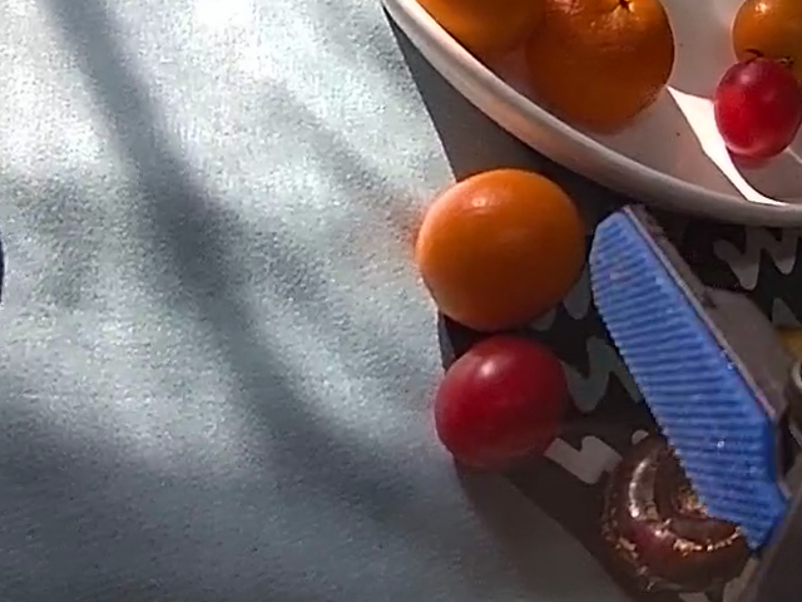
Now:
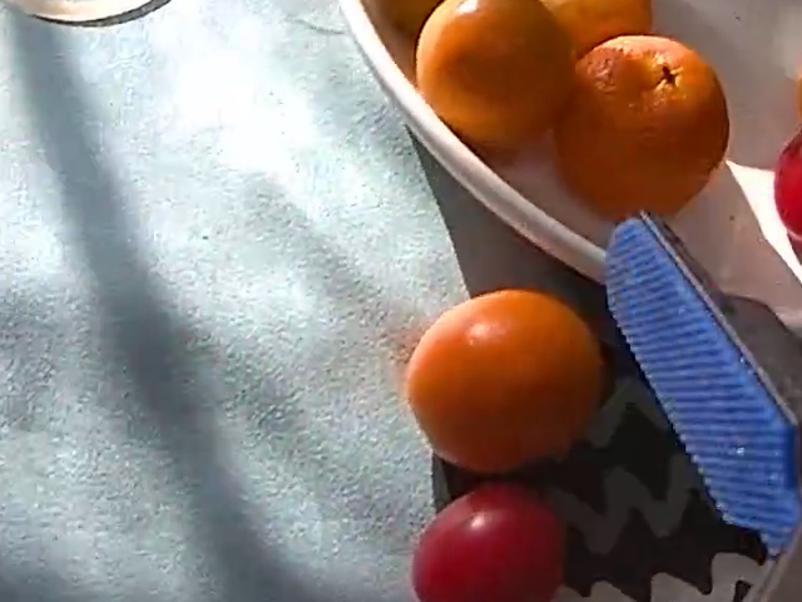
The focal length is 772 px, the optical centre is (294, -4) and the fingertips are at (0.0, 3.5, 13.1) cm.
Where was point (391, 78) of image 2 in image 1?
out of view
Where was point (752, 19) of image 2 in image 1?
out of view
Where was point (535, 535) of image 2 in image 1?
[534, 379]
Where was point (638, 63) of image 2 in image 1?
out of view
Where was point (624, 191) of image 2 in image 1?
[587, 100]
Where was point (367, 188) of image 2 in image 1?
[366, 95]
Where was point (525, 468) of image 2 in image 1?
[520, 325]
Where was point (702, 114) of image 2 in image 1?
[651, 34]
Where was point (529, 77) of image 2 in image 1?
out of view
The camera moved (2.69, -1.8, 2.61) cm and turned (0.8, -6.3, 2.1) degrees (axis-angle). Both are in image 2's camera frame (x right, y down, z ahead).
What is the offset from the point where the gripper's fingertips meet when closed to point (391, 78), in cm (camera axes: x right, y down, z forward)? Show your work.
Match in image 1: out of view, so can't triangulate
Estimated depth ≈ 17.0 cm
Right of the camera = (x - centre x) * depth / focal length = (391 - 294) * 17.0 / 772 = 2.1 cm
Down from the camera = (y - centre y) * depth / focal length = (78 - (-4)) * 17.0 / 772 = 1.8 cm
Offset = (right, down, depth) - fingertips = (2.1, 1.8, 17.0) - (0.0, 3.5, 13.1) = (2.1, -1.7, 3.9) cm
If I closed now, would that point be between the fingertips? no
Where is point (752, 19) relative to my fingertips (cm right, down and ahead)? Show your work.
Match in image 1: out of view, so can't triangulate
Estimated depth ≈ 23.5 cm
Right of the camera ≈ 16.0 cm
Down from the camera ≈ 0.8 cm
Offset = (right, down, depth) - fingertips = (16.0, 0.8, 23.5) - (0.0, 3.5, 13.1) = (16.0, -2.7, 10.4) cm
If I closed now, would that point be between the fingertips? no
